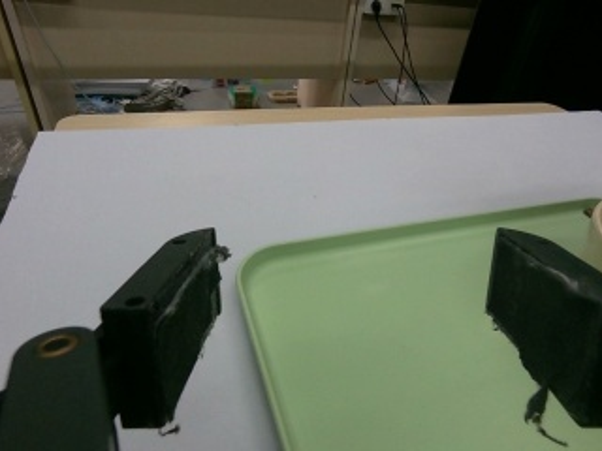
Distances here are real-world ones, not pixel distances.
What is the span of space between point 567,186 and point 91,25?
1.675 metres

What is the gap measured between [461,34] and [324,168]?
1.728 m

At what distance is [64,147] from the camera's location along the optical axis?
42.0cm

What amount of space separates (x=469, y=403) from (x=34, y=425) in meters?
0.219

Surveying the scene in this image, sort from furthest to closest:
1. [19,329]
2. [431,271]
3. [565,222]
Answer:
[565,222] → [431,271] → [19,329]

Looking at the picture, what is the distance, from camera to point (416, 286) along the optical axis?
0.936 feet

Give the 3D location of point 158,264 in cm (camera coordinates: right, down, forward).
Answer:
(-2.8, 0.8, 8.4)

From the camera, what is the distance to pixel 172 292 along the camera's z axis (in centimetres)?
7.7

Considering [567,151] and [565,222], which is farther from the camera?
[567,151]

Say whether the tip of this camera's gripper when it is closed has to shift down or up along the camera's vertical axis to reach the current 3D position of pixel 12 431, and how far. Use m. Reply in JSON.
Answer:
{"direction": "down", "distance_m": 0.017}

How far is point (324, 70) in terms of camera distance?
1790mm

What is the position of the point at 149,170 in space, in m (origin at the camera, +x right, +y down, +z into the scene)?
(-0.143, -0.053, 0.396)

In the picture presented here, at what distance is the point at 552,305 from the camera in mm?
79

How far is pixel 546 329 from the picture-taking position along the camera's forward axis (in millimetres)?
81

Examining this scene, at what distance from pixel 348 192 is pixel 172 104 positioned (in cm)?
212.6

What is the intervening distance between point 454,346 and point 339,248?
0.354 ft

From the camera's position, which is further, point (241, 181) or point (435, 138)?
point (435, 138)

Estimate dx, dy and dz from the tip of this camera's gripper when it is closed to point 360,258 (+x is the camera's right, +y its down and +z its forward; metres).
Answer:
(0.029, 0.017, 0.194)

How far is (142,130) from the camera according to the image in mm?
457

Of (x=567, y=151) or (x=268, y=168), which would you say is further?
(x=567, y=151)

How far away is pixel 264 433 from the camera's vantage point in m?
0.202

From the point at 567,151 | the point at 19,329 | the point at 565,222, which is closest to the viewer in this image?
the point at 19,329

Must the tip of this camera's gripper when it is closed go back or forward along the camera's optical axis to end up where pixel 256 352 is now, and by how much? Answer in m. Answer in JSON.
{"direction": "forward", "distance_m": 0.113}

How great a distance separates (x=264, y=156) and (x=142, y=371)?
373 millimetres

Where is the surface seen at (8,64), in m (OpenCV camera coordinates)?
(-1.048, -0.578, 1.517)

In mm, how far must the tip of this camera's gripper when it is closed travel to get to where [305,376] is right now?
137

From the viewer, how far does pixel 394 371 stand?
0.758ft
